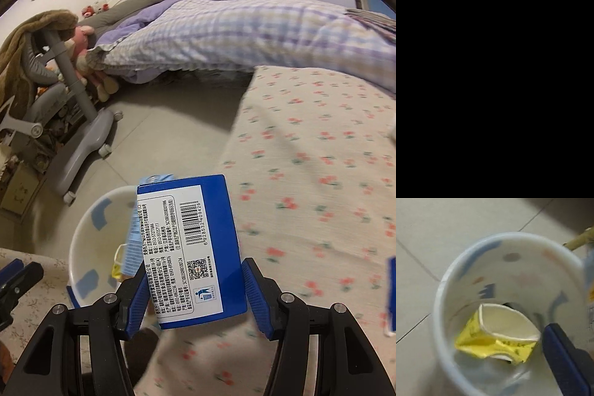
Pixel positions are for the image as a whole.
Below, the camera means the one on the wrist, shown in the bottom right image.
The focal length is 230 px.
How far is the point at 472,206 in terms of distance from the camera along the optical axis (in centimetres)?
64.0

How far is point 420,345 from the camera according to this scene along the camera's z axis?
1.573 feet

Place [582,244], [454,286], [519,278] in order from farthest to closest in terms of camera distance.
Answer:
[582,244] → [519,278] → [454,286]

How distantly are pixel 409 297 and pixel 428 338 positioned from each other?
0.11 metres

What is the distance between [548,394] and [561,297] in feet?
0.43

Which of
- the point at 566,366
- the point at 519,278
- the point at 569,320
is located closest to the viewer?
the point at 566,366

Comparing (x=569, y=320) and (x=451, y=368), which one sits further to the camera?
(x=569, y=320)

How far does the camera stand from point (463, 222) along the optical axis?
2.014 ft

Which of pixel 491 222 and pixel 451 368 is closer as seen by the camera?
pixel 451 368

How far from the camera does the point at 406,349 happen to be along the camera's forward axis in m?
0.47

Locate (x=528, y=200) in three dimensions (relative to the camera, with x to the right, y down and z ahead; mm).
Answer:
(114, -300, 688)

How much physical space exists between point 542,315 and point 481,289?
101mm

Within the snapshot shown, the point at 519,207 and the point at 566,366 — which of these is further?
the point at 519,207

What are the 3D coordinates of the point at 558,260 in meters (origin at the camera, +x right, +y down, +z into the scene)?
(0.076, -0.041, 0.263)

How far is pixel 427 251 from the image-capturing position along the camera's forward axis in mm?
563

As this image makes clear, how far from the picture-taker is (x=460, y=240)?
0.59m

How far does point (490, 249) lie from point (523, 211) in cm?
47.7

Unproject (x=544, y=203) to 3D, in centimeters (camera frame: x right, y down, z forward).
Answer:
(16.8, -29.6, 69.6)

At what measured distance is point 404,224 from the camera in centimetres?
58.0

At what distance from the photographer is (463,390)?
0.595 feet

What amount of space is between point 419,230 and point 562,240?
40.9 centimetres

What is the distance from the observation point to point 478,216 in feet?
2.07

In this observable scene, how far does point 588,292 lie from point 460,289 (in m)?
0.15
